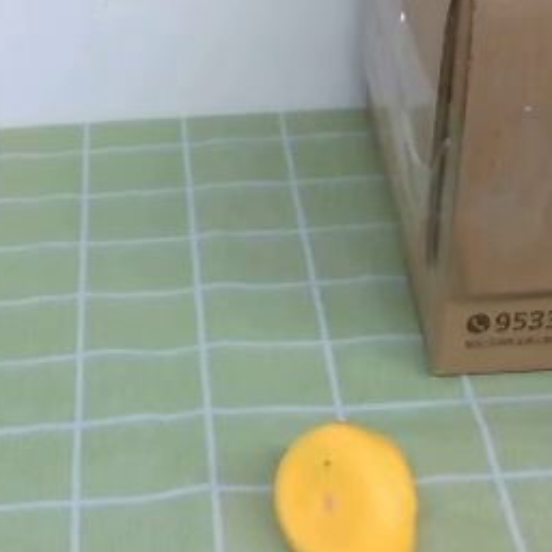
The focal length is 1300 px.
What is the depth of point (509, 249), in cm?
45.0
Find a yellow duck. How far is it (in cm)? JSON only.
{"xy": [348, 501], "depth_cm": 41.7}
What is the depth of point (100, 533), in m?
0.453
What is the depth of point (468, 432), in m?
0.474
